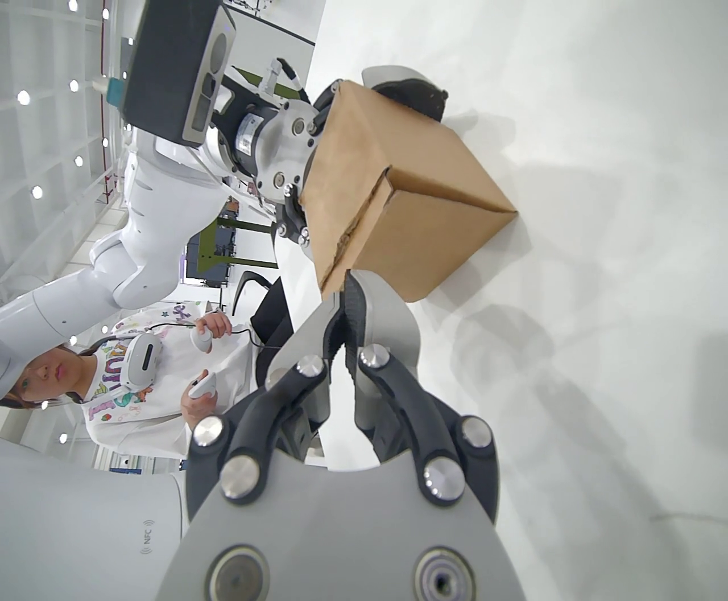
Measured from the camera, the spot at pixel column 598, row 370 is 4.1in away.
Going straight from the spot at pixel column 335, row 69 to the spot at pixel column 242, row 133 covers 9.4in.
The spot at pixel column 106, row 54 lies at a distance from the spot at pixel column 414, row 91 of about 285.1in.
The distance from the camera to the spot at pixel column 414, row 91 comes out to 5.9in.
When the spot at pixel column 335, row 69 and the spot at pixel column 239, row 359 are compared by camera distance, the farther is the spot at pixel column 239, row 359.
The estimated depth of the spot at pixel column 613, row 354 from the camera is 3.9in.
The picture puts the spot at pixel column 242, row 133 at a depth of 8.2in.
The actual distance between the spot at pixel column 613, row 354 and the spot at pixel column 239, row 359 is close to 32.9in.
